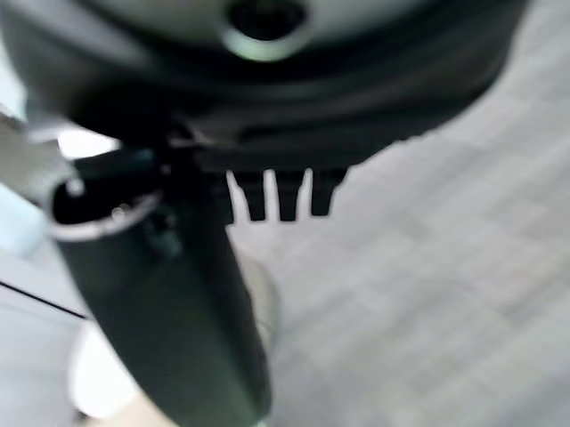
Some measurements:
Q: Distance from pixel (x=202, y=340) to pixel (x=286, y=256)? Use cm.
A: 86.8
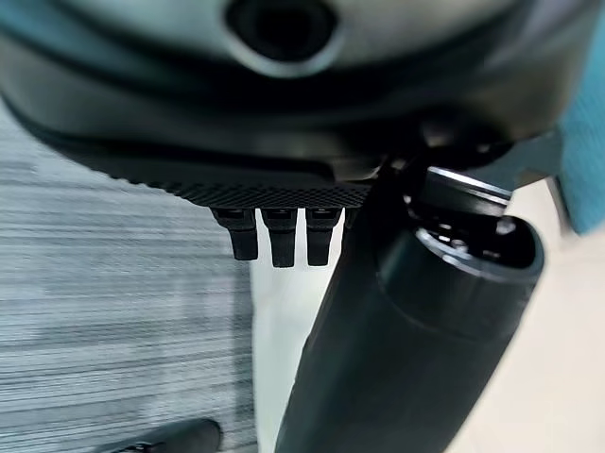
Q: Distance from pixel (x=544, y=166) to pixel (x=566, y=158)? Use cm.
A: 33.1
